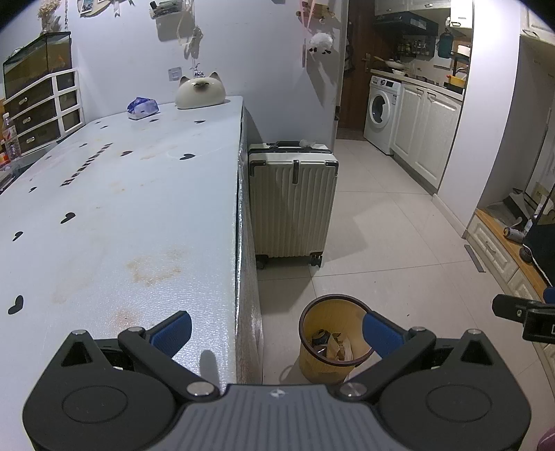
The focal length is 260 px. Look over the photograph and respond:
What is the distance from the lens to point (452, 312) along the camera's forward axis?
103.9 cm

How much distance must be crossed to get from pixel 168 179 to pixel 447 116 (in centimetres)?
200.6

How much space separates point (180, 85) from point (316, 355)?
94.7 centimetres

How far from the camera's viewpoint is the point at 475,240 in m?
1.343

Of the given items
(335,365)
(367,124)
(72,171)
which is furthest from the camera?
(367,124)

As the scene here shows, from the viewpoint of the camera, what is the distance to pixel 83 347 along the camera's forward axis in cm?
7.4

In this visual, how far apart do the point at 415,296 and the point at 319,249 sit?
0.533 meters

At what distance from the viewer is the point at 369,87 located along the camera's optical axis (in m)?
2.569

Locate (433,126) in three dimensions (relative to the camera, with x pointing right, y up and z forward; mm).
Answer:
(1249, 1009, 1610)

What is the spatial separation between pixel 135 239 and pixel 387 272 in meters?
1.229

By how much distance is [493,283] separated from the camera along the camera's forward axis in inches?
45.74

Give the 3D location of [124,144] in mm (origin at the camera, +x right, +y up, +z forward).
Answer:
(-362, 257, 497)

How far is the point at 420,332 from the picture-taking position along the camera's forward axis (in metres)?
0.087

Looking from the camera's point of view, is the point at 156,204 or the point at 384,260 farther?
the point at 384,260

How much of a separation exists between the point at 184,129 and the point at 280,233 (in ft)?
2.152

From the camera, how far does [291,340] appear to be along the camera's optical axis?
0.968 metres

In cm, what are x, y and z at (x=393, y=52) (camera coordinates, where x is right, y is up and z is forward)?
(144.3, 248.6, 224.7)

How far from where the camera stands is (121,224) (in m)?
0.264

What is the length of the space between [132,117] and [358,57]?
9.440 feet

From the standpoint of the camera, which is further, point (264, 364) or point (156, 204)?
point (264, 364)

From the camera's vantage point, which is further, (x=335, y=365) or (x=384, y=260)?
(x=384, y=260)

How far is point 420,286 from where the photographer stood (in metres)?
1.171

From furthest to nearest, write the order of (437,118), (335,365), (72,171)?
(437,118) → (335,365) → (72,171)
